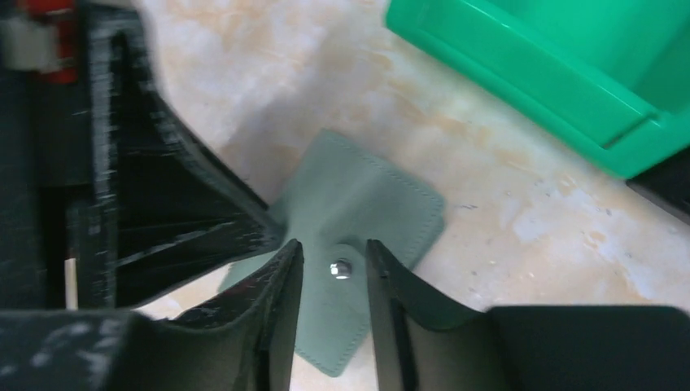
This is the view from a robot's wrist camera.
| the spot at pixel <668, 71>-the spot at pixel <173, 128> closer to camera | spot at pixel <173, 128> |
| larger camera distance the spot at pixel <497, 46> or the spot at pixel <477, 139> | spot at pixel <477, 139> |
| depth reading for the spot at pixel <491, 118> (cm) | 17.5 |
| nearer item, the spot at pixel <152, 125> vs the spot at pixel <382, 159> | spot at pixel <152, 125> |
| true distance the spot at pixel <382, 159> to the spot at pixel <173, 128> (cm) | 10.9 |
